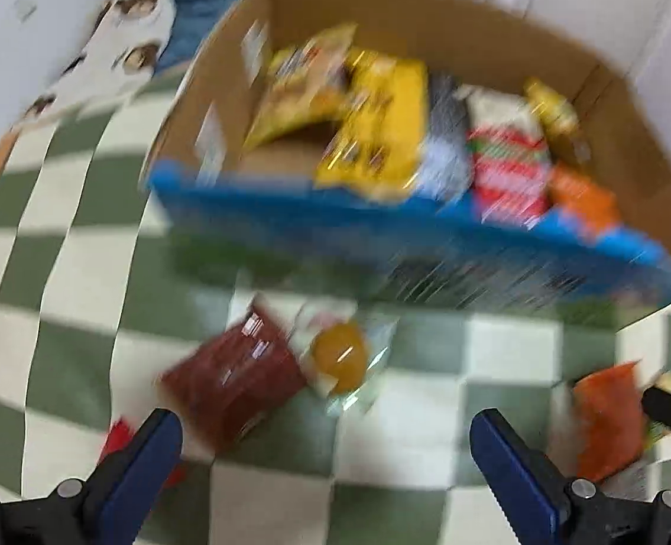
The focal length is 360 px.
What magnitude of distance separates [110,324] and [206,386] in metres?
0.087

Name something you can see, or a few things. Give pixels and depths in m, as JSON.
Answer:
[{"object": "small bright red scrap", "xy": [118, 435], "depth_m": 0.183}, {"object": "bear-print pillow", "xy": [115, 42], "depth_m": 0.771}, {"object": "green-and-white checked counter", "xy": [263, 503], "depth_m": 0.184}, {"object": "red-and-white pack", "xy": [505, 172], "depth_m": 0.232}, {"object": "round orange sweet", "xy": [340, 355], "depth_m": 0.204}, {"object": "dark red packet", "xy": [233, 379], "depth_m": 0.196}]

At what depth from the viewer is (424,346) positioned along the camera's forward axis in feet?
0.736

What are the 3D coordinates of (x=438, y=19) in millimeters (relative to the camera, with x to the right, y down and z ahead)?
(88, -216, 243)

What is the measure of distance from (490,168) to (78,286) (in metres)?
0.305

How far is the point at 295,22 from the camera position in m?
0.256

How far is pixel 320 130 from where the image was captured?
0.251 m

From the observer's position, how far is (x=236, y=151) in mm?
229

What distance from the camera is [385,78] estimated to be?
247 millimetres

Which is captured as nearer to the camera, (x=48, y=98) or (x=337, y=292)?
(x=337, y=292)

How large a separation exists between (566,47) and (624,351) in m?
0.279

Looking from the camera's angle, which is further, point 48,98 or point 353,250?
point 48,98

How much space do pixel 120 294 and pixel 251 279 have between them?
96 mm

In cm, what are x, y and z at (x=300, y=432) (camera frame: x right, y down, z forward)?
(-2.1, 9.6, 20.1)

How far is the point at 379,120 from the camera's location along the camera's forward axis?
230 mm

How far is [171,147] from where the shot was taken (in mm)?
137

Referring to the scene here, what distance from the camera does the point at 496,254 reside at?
14.8 cm
